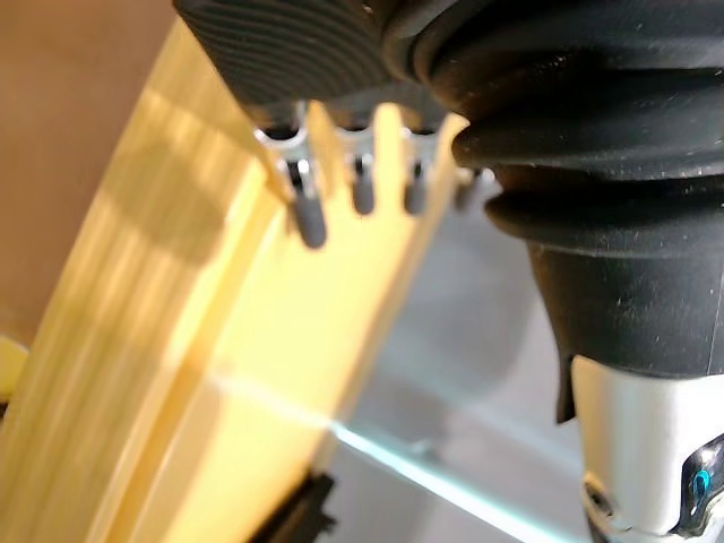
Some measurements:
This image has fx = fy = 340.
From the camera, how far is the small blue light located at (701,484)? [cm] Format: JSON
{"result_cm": 8.1}
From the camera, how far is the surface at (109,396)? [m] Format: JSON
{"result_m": 0.119}
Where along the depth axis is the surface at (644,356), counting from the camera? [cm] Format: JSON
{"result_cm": 6.9}
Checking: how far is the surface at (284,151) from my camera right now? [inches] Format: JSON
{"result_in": 4.0}
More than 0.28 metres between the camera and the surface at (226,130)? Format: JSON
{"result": false}
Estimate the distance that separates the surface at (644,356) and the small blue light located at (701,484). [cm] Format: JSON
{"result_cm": 4.2}
